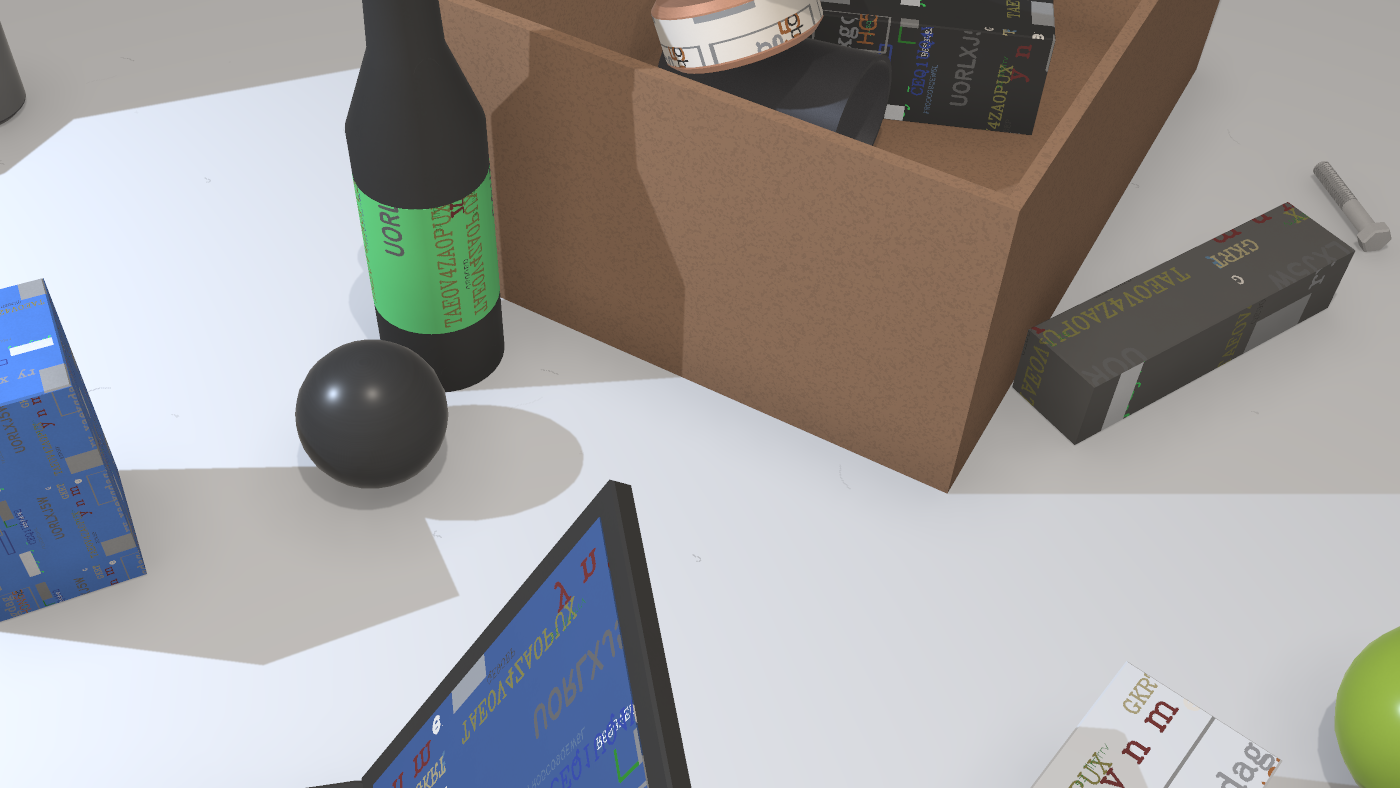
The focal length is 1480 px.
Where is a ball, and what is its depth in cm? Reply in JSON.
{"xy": [371, 414], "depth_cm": 62.7}
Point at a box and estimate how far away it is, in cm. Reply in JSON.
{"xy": [953, 56], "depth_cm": 83.7}
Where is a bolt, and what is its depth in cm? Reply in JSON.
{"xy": [1353, 209], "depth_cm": 82.1}
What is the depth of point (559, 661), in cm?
45.6
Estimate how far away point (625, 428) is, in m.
0.705
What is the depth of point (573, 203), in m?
0.687
